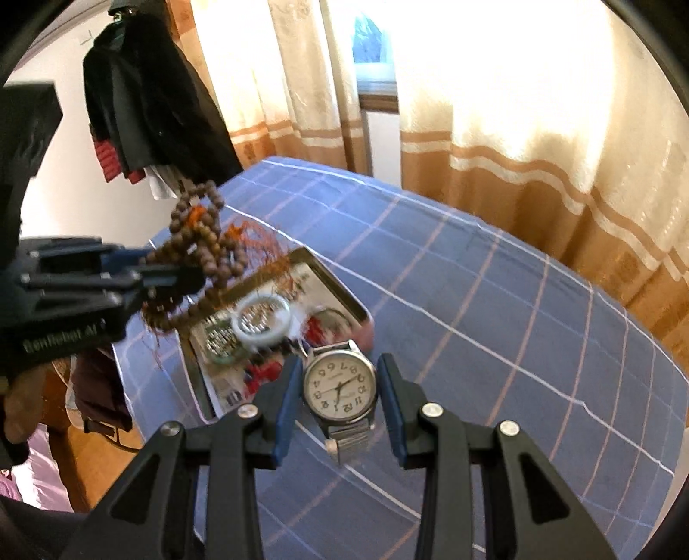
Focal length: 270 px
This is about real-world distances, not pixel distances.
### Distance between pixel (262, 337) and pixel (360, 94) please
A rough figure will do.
84 cm

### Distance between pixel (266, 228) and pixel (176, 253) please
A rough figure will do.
33 cm

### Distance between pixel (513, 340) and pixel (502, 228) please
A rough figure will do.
52 cm

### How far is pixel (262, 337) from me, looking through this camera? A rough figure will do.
27 cm

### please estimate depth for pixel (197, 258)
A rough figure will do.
12 cm

